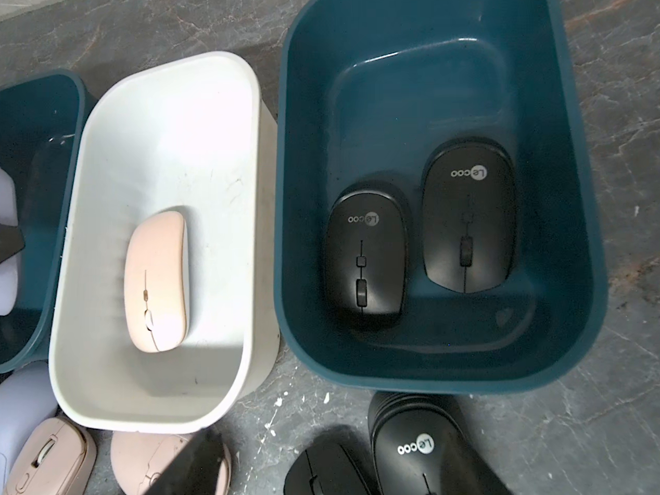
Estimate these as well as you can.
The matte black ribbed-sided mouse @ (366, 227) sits 148mm from the gripper's fingertips.
